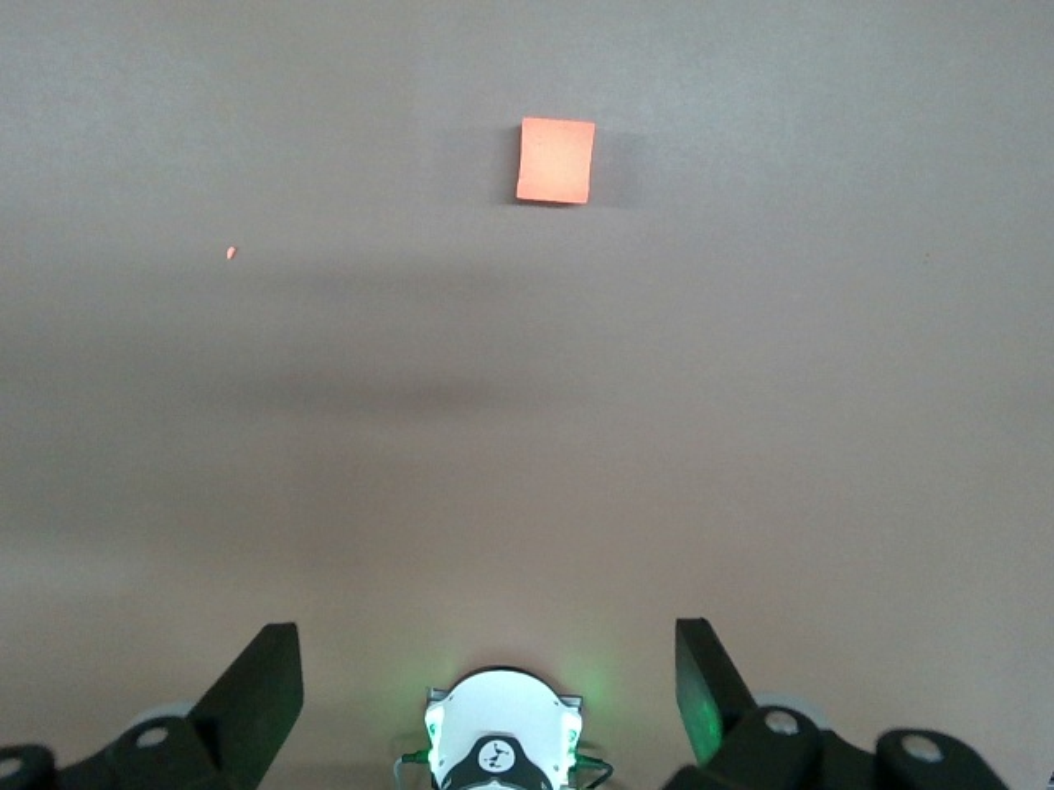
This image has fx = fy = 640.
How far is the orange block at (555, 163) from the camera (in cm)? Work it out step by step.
Actual size ≈ 6.4 cm
Edges: (552, 202), (559, 120)
Size in pixels = sqrt((559 - 552)^2 + (202 - 120)^2) = 82 px
Depth = focal length * actual size / size in pixels = 640 * 6.4 / 82 = 50.0 cm
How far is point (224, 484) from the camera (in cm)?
70.1
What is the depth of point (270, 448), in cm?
68.4
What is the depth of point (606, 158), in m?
0.57
